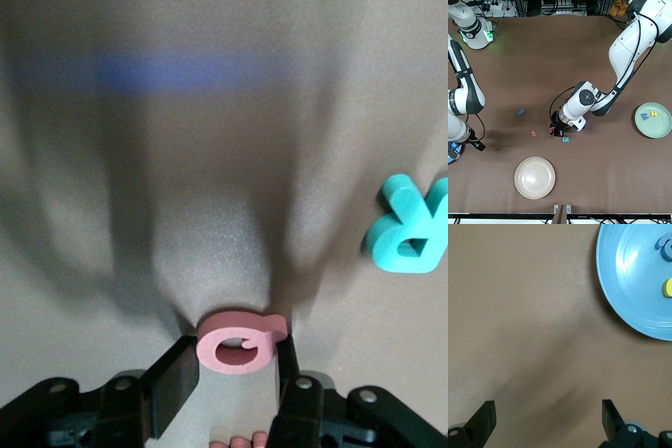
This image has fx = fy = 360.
Are the camera and point (189, 152) more than 20cm apart? Format: JSON
=> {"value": false}
Between point (298, 411) and the pink rounded letter located at (236, 343), what's the distance? I need it in centimetres. Format: JSON
=> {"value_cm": 5.9}
Estimate the distance from the camera to the pink rounded letter located at (236, 343). I need it in centimetres. Format: JSON
=> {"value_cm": 15.4}
